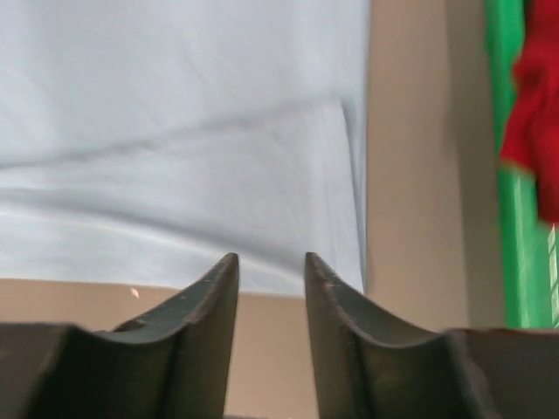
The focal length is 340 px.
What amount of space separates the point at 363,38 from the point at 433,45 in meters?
0.053

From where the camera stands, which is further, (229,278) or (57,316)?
(57,316)

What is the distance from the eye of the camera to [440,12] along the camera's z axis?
0.254 metres

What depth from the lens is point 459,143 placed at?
0.258 m

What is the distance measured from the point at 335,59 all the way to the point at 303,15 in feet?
0.150

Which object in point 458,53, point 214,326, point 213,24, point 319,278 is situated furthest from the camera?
point 213,24

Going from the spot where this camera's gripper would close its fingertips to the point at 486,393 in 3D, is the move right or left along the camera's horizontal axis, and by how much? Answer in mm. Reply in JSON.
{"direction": "right", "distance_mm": 22}

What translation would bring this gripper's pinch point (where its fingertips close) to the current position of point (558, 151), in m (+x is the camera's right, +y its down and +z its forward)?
(0.143, -0.051, 0.019)

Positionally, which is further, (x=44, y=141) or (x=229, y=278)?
(x=44, y=141)

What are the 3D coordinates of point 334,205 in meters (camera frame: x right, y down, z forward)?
(0.046, -0.006, 0.281)

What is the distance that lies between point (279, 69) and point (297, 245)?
14.8 cm

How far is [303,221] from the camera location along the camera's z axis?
0.288m

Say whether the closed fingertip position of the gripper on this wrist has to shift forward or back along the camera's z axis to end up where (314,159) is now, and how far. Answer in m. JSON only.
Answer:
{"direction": "forward", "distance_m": 0.132}

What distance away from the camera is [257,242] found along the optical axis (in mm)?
299

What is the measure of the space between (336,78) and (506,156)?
13.9 cm

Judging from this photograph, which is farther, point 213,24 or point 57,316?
point 57,316

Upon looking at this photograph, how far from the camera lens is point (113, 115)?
319mm

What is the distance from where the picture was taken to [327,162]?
279mm

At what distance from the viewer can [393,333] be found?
67 millimetres

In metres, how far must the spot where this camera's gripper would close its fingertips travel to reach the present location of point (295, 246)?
0.144

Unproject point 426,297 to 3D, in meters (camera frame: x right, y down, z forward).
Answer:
(0.118, 0.068, 0.273)

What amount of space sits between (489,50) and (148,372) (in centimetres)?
30.0

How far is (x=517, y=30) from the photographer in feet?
0.648

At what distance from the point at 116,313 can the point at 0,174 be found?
186mm

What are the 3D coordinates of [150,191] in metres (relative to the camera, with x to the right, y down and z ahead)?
(-0.119, -0.019, 0.316)

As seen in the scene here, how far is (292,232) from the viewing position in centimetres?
29.1

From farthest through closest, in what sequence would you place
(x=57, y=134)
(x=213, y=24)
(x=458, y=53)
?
(x=57, y=134) → (x=213, y=24) → (x=458, y=53)
